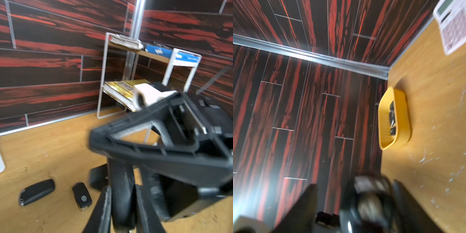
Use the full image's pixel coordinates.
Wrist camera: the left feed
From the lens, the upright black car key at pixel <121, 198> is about 7.7 cm away.
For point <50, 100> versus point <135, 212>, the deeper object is point <50, 100>.
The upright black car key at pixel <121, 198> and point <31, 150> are 46.1 cm apart.
